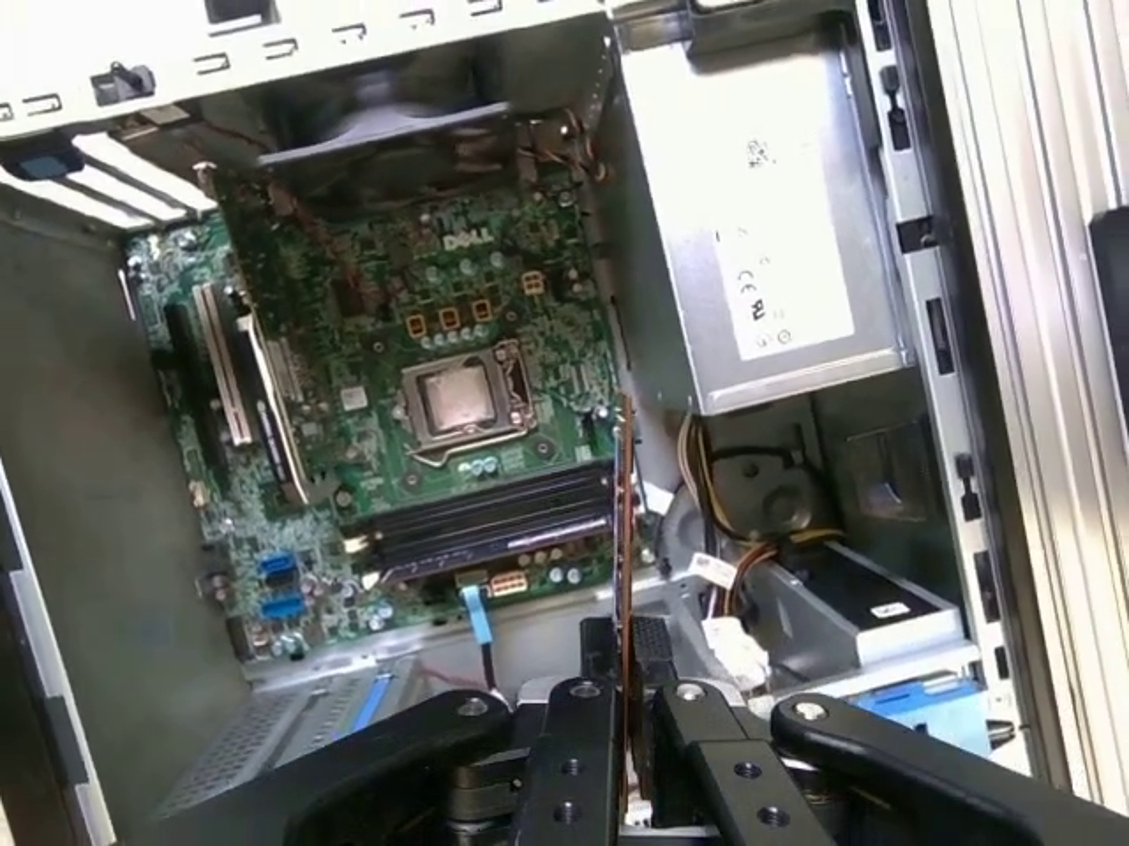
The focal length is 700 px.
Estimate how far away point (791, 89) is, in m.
0.241
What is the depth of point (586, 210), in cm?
38.7
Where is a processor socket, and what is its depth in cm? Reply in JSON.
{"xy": [468, 397], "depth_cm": 38.1}
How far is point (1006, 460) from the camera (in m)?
0.240
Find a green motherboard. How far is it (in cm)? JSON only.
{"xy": [429, 335], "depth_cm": 38.2}
